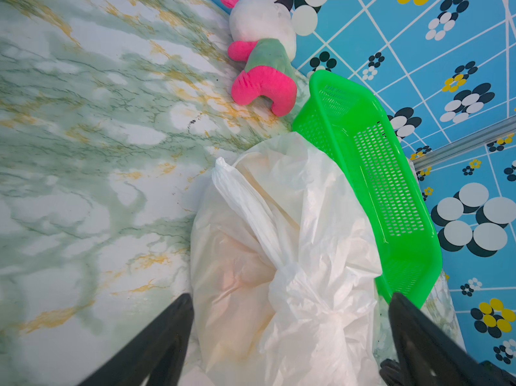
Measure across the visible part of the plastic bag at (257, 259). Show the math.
True size ≈ 17.9 cm
Edges: (190, 259), (379, 259)
Apparent size = 379 - 190 = 189 px
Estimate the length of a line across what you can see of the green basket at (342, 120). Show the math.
True size ≈ 36.7 cm
Edges: (314, 73), (429, 293)
Apparent size = sqrt((429 - 314)^2 + (293 - 73)^2) = 248 px
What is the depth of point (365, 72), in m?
0.549
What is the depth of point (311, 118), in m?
0.350
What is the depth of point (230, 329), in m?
0.179
